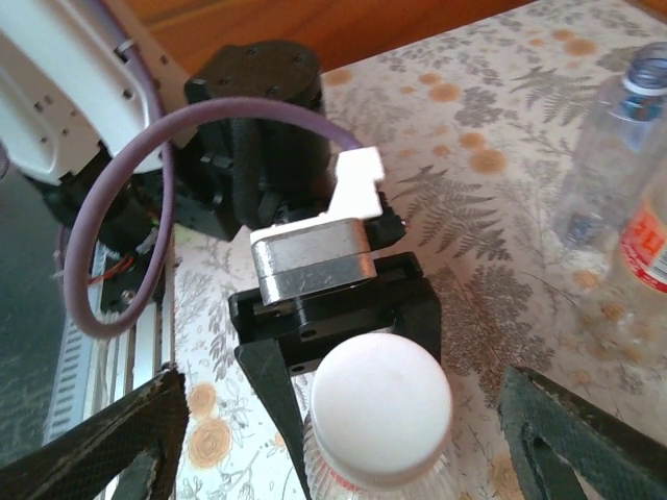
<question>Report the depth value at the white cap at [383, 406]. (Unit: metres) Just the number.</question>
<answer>0.106</answer>
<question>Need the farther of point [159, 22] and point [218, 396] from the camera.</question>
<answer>point [159, 22]</answer>
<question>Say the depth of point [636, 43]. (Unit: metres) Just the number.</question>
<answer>0.534</answer>
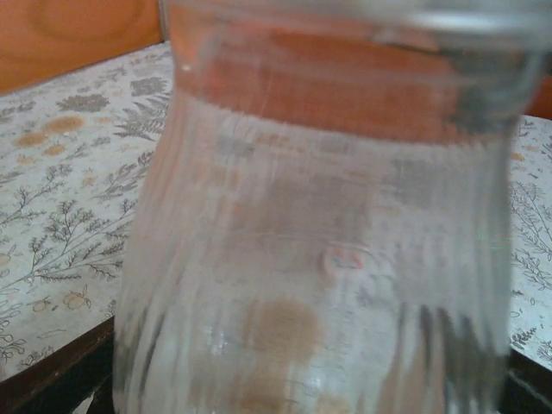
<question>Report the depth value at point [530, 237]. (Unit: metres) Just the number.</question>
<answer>0.283</answer>
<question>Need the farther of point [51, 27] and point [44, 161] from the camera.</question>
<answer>point [51, 27]</answer>
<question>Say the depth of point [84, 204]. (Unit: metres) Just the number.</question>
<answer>0.275</answer>
